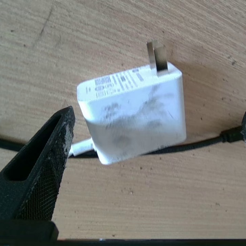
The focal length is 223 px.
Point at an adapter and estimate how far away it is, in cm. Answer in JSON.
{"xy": [133, 113], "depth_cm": 12.0}
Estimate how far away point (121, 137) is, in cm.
12.6
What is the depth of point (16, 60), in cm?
13.2
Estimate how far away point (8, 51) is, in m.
0.129
